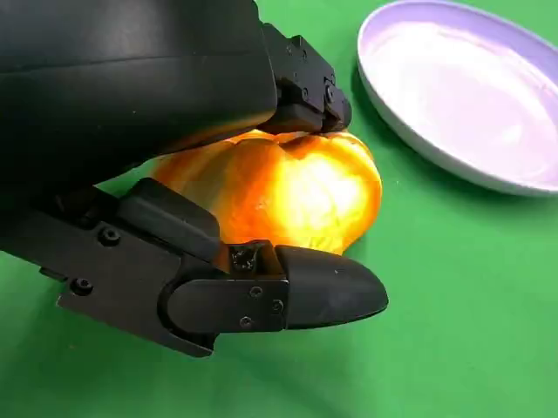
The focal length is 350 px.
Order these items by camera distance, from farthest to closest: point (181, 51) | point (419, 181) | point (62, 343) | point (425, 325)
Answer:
point (419, 181)
point (425, 325)
point (62, 343)
point (181, 51)

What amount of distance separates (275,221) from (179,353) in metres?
0.062

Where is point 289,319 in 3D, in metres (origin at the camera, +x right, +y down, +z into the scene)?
(0.002, 0.027, 0.086)

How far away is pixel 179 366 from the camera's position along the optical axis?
0.126m

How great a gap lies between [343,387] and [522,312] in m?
0.097

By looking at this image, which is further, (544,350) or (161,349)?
(544,350)

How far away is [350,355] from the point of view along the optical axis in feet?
0.453

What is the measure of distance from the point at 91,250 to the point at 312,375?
9.7 centimetres

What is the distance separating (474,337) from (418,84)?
16.7cm

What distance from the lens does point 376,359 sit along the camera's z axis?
0.456 feet

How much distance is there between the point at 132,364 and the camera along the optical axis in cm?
12.4

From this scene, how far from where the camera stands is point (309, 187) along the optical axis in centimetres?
12.7

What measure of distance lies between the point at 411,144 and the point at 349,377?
12.8 cm

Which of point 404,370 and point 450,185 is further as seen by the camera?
point 450,185

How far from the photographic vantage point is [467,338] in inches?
5.91

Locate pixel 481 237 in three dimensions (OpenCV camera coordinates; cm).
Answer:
(10.5, 1.4, 18.0)

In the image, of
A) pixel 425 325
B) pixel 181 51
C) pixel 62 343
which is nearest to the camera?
pixel 181 51

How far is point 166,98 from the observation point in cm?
6.3

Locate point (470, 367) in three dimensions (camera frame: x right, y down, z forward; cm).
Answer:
(7.9, 6.7, 14.4)

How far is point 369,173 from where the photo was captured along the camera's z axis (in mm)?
137

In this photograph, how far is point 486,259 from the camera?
173 millimetres

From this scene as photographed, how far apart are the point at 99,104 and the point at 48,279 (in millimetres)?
109

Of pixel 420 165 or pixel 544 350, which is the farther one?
pixel 420 165
